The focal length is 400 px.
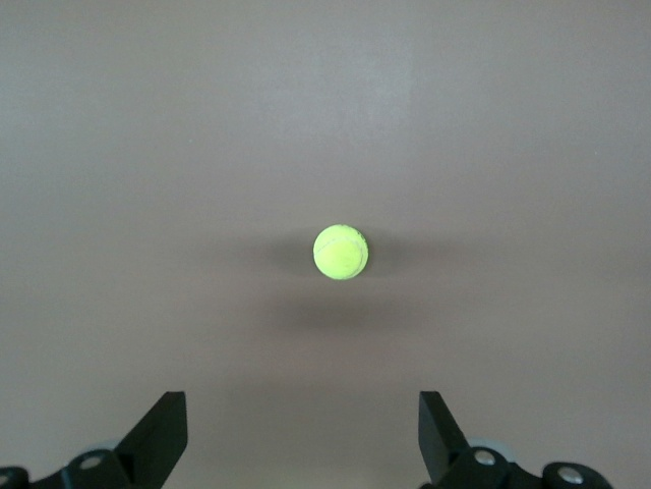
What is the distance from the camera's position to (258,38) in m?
0.455

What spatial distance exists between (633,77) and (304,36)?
0.374 metres

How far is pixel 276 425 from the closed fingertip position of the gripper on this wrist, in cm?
45.3

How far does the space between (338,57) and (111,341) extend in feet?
1.599

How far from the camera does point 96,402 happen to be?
581mm

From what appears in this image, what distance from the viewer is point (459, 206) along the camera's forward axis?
48.4 cm

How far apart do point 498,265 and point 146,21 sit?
1.696ft

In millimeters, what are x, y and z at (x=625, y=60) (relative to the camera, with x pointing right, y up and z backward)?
(330, 210, -436)

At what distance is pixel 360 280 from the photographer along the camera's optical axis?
20.23 inches

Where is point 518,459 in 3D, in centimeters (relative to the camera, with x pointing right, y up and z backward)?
(26.9, -29.9, -55.4)

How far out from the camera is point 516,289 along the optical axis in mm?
502

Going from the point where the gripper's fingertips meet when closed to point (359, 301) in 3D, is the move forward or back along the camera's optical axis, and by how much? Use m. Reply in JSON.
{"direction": "forward", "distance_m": 0.356}

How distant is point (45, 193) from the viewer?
0.513m

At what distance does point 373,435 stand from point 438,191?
13.94 inches

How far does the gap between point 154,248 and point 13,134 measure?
0.224m

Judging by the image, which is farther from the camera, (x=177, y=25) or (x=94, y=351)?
(x=94, y=351)

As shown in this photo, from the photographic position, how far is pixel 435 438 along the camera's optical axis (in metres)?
0.124

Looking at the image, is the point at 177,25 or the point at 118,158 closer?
the point at 177,25

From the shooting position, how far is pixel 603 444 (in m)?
0.540

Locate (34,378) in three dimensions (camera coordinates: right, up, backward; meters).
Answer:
(-0.436, -0.191, -0.578)

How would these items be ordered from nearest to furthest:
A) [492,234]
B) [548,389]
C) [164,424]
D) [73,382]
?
1. [164,424]
2. [492,234]
3. [548,389]
4. [73,382]

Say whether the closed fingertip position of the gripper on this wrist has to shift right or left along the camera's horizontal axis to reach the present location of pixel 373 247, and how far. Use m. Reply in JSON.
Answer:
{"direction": "right", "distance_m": 0.068}

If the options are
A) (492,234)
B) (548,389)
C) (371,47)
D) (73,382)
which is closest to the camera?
(371,47)

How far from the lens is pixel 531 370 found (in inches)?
20.67

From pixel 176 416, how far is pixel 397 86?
1.391 feet

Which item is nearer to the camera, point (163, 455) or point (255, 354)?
point (163, 455)

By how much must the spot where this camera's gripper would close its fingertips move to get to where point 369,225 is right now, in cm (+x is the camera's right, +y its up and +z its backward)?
(6.2, 9.1, -33.3)
